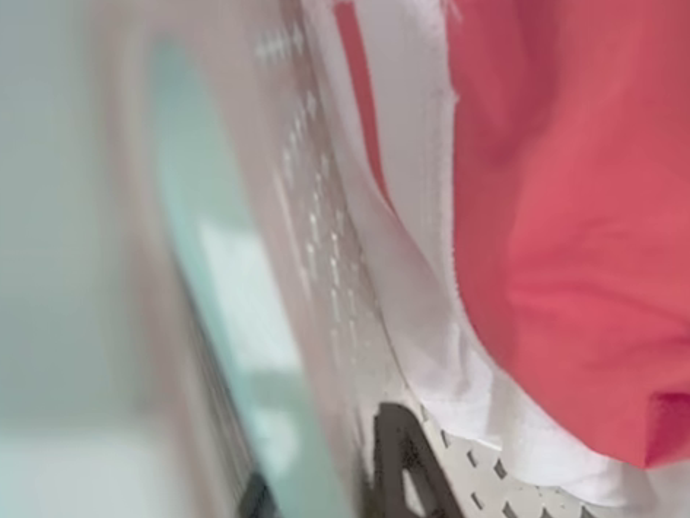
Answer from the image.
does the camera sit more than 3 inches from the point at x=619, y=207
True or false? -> True
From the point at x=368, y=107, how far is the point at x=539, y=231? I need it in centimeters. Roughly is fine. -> 4
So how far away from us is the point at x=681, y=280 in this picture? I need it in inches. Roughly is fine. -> 6
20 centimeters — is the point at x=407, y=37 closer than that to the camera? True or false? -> True
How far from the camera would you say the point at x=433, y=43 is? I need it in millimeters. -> 132
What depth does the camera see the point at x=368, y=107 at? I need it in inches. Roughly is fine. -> 5
